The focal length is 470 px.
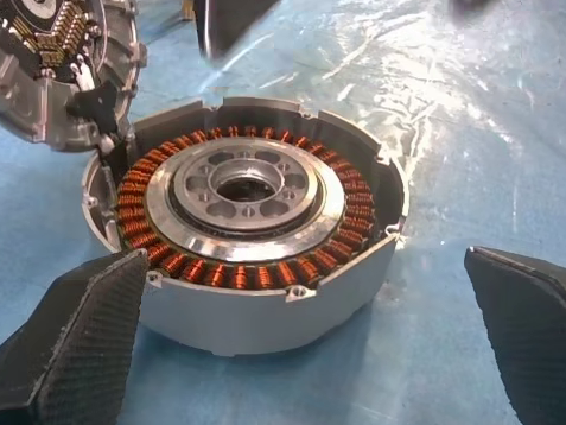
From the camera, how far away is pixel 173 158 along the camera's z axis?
0.488ft

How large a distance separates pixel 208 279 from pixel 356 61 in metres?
0.210

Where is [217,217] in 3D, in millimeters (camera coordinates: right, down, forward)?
(-18, 2, 132)

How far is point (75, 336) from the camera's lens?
0.217ft

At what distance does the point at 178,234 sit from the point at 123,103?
0.058 m

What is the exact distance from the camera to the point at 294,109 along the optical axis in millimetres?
165

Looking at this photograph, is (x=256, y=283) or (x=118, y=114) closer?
(x=256, y=283)

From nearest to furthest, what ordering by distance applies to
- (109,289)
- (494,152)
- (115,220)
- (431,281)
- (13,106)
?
(109,289), (13,106), (115,220), (431,281), (494,152)

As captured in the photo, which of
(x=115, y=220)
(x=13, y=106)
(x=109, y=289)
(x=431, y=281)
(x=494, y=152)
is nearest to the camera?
(x=109, y=289)

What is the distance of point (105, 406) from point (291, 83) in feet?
0.688

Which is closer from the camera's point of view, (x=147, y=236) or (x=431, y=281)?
(x=147, y=236)

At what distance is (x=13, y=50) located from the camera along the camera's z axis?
0.114 meters

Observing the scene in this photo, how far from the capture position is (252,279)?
11.4 cm

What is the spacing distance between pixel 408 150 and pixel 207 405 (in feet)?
0.475

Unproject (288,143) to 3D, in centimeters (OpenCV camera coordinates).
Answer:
(0.2, -2.4, 16.5)

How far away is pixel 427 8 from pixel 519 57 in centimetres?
9.0

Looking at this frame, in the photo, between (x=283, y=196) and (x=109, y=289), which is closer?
(x=109, y=289)

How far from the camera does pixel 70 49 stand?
13.6cm

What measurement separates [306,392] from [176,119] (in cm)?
9.8

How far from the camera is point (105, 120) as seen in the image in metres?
0.140

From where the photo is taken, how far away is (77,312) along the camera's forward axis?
2.71 inches

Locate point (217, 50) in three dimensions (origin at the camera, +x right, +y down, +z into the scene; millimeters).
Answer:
(-15, -37, 106)

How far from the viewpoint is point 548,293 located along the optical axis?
75 millimetres
